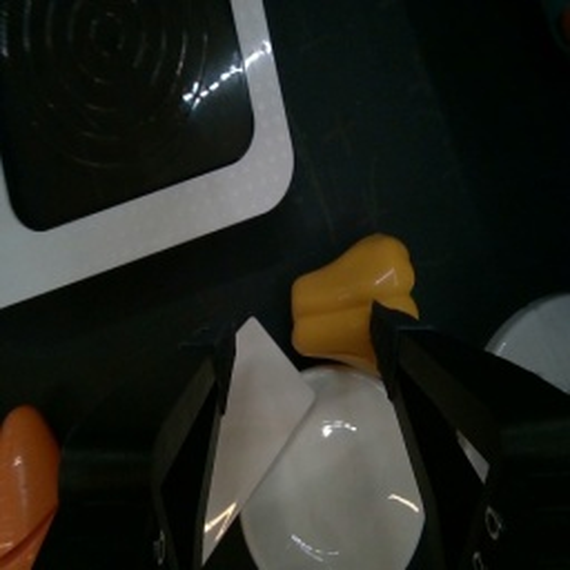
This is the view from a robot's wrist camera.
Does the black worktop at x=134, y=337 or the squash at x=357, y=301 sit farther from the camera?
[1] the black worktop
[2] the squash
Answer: 1
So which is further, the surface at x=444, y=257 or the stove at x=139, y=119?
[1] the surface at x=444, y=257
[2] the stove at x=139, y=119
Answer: 1
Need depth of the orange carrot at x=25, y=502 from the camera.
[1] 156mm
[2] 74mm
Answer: 1
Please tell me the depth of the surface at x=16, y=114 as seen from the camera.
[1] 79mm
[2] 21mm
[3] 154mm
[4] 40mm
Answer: 3
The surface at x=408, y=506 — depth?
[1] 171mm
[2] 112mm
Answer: 1
